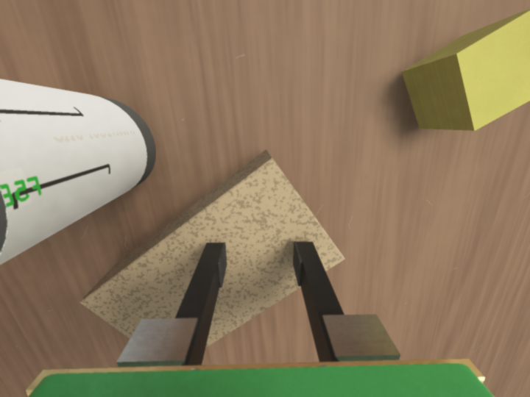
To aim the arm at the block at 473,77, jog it 109 mm right and 95 mm up.
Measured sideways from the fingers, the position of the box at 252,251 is 5 mm left.
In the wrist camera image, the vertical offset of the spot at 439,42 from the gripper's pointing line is 121 mm up.
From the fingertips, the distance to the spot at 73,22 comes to 170 mm.
